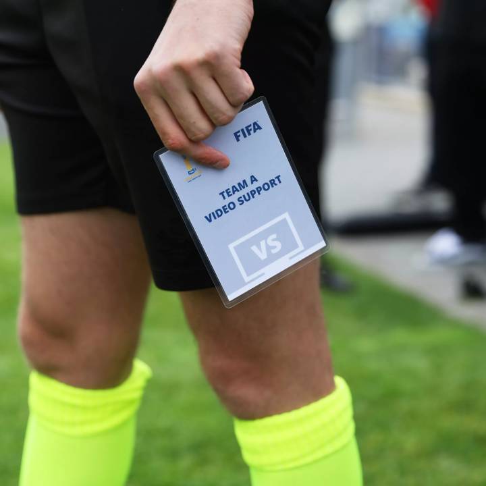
depth of the clear plastic card holder at pixel [245, 206]: 1.2 metres
camera range to pixel [133, 158]: 1.2 metres
depth reading for the neon yellow sock at pixel [304, 444]: 1.3 metres
distance from the sock cuff at pixel [86, 402] to the neon yellow sock at pixel [304, 444]: 0.3 metres
